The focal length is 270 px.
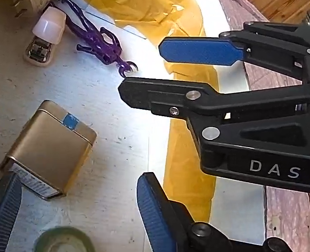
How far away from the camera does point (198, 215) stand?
0.200 m

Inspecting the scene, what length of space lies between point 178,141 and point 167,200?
0.474 ft

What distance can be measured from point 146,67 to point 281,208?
33.9cm

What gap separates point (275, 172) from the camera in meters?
0.094

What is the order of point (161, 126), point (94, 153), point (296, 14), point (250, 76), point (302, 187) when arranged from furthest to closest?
1. point (296, 14)
2. point (250, 76)
3. point (161, 126)
4. point (94, 153)
5. point (302, 187)

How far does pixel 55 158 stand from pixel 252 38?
14.9 centimetres

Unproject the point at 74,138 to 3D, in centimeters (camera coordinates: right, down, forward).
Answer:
(-5.4, 0.9, 17.5)

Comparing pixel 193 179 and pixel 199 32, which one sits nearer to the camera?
pixel 193 179

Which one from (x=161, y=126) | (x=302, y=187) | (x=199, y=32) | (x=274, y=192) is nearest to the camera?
(x=302, y=187)

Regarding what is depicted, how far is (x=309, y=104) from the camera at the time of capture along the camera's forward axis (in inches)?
4.32

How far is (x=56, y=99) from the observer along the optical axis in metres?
0.227

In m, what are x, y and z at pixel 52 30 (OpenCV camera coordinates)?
(-0.084, -0.081, 0.203)

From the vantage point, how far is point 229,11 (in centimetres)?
58.9

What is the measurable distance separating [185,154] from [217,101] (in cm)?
12.1

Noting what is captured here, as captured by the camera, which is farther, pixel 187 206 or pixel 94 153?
pixel 94 153

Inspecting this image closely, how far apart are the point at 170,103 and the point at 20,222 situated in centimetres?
14.0

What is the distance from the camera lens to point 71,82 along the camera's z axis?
0.242 meters

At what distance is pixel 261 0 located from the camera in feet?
2.201

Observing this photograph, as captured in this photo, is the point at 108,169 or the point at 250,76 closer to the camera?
the point at 108,169

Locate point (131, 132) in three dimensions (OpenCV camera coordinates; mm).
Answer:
(-24, 7, 267)

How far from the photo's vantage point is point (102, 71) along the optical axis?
10.67 inches

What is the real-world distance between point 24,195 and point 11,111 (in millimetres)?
71

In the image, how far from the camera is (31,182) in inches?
6.58
